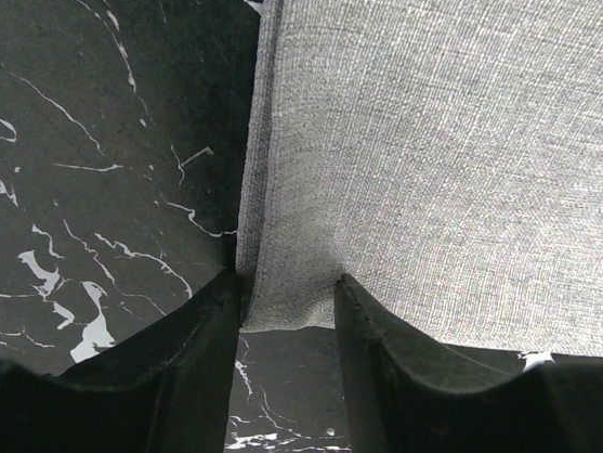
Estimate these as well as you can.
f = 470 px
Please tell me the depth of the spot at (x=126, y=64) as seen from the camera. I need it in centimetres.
10.4cm
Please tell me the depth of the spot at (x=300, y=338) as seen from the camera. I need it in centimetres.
17.2cm
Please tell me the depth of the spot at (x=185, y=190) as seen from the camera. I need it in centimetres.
12.6cm
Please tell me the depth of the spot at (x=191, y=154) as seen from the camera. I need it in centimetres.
11.9cm
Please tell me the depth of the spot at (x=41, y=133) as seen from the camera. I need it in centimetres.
11.2cm
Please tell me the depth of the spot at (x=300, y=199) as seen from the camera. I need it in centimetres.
13.0cm
